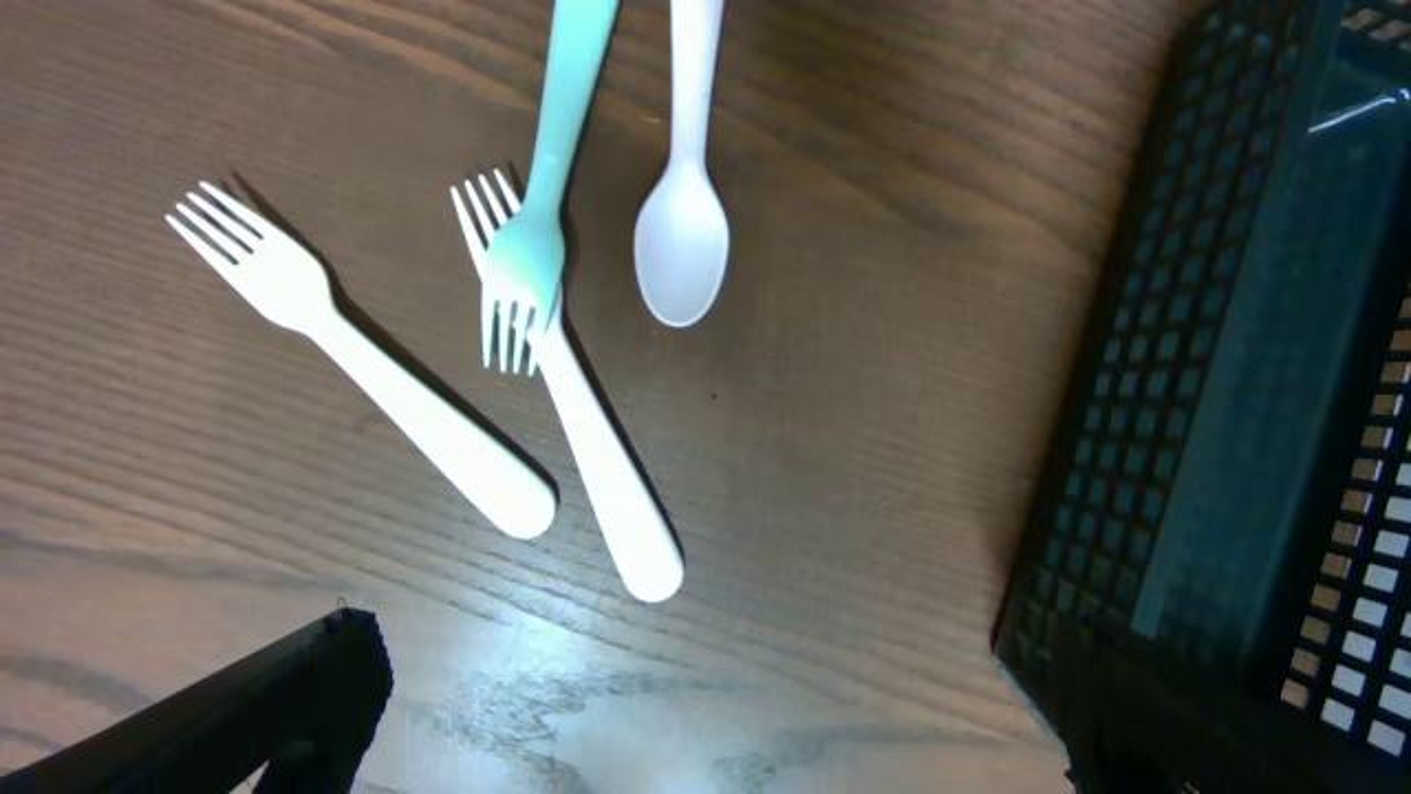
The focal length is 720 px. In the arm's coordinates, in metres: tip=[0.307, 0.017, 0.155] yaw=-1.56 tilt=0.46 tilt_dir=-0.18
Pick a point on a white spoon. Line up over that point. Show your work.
White spoon: pixel (684, 228)
Spot straight below the gripper: (664, 489)
Error right in the image ≈ 0.006 m
Error up in the image ≈ 0.093 m
Image right, in the arm's axes = (cos(yaw), sin(yaw)) = (cos(-1.56), sin(-1.56)) = (0.011, -1.000)
Image up, in the arm's axes = (-sin(yaw), cos(yaw)) = (1.000, 0.011)
Move = error right · image right + error up · image up = 0.006 · (0.011, -1.000) + 0.093 · (1.000, 0.011) = (0.093, -0.005) m
Target = tip + move = (0.307, 0.017) + (0.093, -0.005) = (0.400, 0.012) m
Length of the move = √(0.093² + (-0.005)²) = 0.093 m
Already lined up (within 0.02 m)? 0.093 ≥ 0.02, so no
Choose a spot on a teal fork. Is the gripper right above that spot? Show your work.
Teal fork: pixel (521, 276)
Spot straight below the gripper: (664, 489)
Error right in the image ≈ -0.049 m
Error up in the image ≈ 0.074 m
Image right, in the arm's axes = (cos(yaw), sin(yaw)) = (cos(-1.56), sin(-1.56)) = (0.011, -1.000)
Image up, in the arm's axes = (-sin(yaw), cos(yaw)) = (1.000, 0.011)
Move = error right · image right + error up · image up = -0.049 · (0.011, -1.000) + 0.074 · (1.000, 0.011) = (0.073, 0.050) m
Target = tip + move = (0.307, 0.017) + (0.073, 0.050) = (0.380, 0.067) m
Length of the move = √(0.073² + 0.050²) = 0.088 m
Lined up (within 0.02 m)? 0.088 ≥ 0.02, so no
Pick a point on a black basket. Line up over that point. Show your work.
Black basket: pixel (1202, 631)
Spot straight below the gripper: (664, 489)
Error right in the image ≈ 0.209 m
Error up in the image ≈ -0.055 m
Image right, in the arm's axes = (cos(yaw), sin(yaw)) = (cos(-1.56), sin(-1.56)) = (0.011, -1.000)
Image up, in the arm's axes = (-sin(yaw), cos(yaw)) = (1.000, 0.011)
Move = error right · image right + error up · image up = 0.209 · (0.011, -1.000) + (-0.055) · (1.000, 0.011) = (-0.053, -0.210) m
Target = tip + move = (0.307, 0.017) + (-0.053, -0.210) = (0.254, -0.193) m
Length of the move = √((-0.053)² + (-0.210)²) = 0.217 m
Already lined up (within 0.02 m)? 0.217 ≥ 0.02, so no
